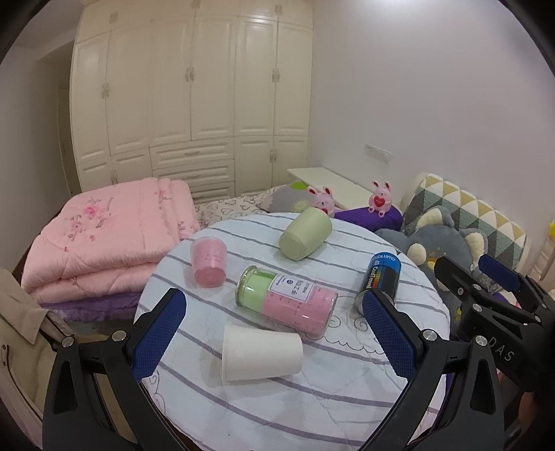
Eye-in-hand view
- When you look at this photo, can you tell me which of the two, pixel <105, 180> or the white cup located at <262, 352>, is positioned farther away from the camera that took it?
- pixel <105, 180>
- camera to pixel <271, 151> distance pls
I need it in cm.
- 204.5 centimetres
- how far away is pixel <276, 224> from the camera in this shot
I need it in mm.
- 526 millimetres
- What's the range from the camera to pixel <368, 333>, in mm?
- 267 millimetres
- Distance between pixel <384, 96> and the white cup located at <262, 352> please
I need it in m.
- 1.577 metres
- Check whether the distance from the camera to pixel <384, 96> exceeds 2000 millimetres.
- no
